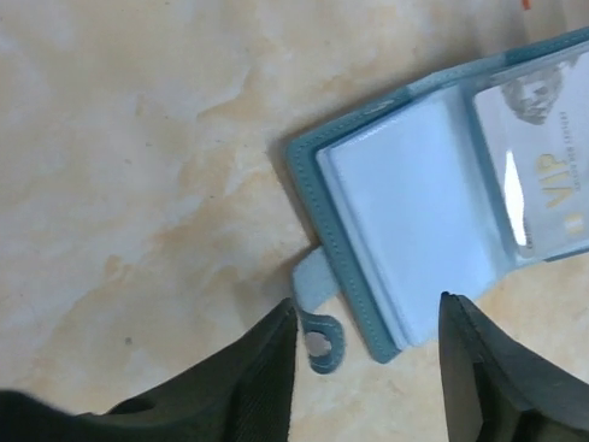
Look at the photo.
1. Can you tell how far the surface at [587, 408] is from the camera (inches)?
2.6
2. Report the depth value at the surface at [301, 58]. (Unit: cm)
19.9
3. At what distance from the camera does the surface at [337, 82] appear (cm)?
20.6
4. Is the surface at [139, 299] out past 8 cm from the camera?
Yes
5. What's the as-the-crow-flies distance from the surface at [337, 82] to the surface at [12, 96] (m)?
0.107
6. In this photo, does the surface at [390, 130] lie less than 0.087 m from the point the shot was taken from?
No
